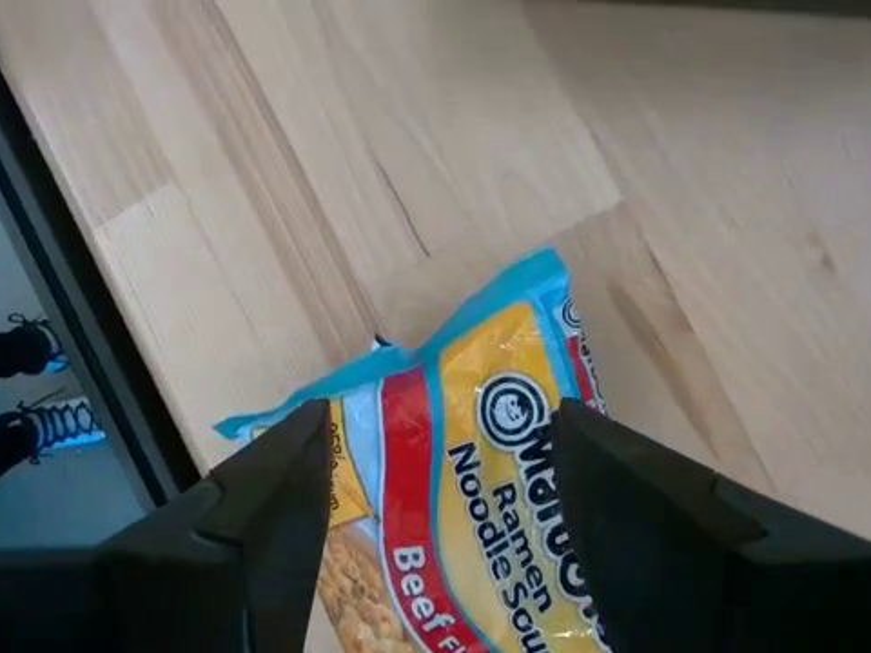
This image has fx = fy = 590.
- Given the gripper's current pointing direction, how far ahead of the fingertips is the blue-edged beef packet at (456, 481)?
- 48 mm
